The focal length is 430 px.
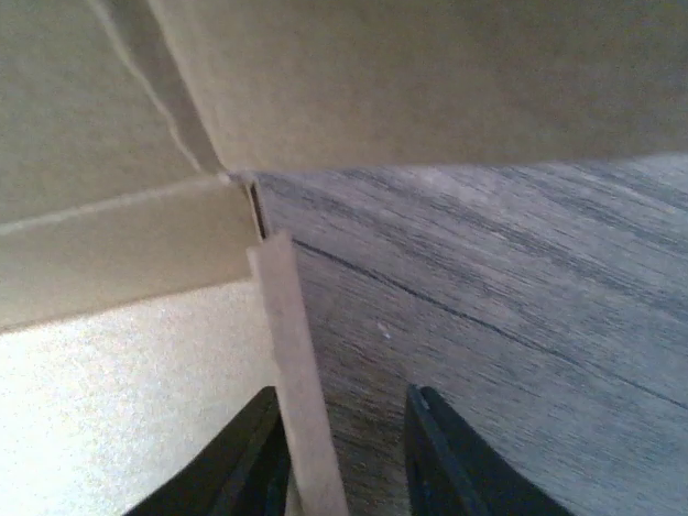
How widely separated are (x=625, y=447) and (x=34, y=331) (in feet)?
0.47

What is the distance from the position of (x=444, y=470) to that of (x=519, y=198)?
68 millimetres

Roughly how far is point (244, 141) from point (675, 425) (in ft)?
0.40

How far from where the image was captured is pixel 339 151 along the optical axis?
105 millimetres

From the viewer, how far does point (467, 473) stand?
0.06 m

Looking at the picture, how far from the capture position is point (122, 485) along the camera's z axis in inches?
3.87

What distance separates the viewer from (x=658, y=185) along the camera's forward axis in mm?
106

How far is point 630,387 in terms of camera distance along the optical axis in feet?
0.33

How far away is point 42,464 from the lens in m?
0.10

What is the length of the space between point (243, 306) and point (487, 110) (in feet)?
0.25

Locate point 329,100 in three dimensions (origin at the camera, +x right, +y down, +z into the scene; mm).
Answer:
(-4, -38, 105)

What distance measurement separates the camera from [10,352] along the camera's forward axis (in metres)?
0.10

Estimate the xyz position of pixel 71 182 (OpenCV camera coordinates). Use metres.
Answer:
(-0.067, -0.019, 0.103)

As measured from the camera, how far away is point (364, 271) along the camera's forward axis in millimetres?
104

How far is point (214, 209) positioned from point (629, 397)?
0.357 ft

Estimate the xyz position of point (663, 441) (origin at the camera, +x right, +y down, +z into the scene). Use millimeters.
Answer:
(75, 43, 100)

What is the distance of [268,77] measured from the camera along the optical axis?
0.10 meters

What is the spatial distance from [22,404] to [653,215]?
0.521 feet
